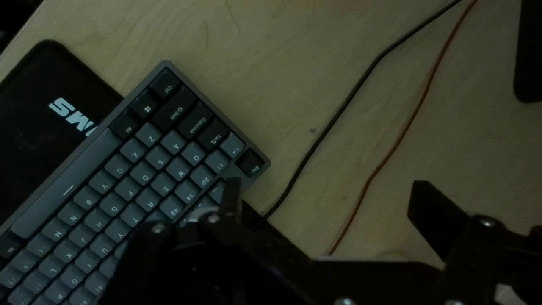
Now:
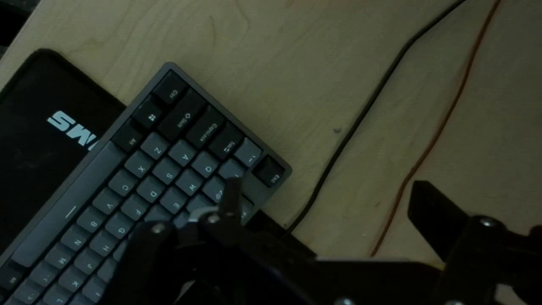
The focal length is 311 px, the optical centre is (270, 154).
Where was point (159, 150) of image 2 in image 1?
[152, 139]
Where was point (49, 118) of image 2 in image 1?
[50, 104]
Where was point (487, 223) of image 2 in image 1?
on the gripper
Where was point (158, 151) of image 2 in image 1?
[151, 140]
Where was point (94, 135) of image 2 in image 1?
[91, 122]
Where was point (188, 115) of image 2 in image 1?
[180, 109]
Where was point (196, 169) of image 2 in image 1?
[185, 157]
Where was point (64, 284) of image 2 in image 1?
[58, 255]
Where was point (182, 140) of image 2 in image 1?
[174, 130]
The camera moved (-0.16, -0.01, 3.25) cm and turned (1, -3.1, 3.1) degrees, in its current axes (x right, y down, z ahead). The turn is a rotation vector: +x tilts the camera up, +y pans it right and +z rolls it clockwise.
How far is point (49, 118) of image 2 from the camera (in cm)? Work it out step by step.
Same point in image 1: (50, 104)
Lens distortion: small
With the camera's turn undone = (50, 104) rotated by (-1, 3.1, -3.1) degrees = (73, 122)
Disparity in x = 73 - 49 = 24 px
Pixels from centre = 73 - 270 = -197 px
Depth = (focal length * move right - pixels from centre * move ahead) / disparity = (311 * (-0.16) - (-197) * 3.25) / 24 = (-49.76 - (-640.25)) / 24 = 590.49 / 24 = 24.6 cm
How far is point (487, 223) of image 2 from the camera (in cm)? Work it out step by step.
Same point in image 1: it moves with the camera, so can't triangulate
Estimated depth ~ 11.4 cm
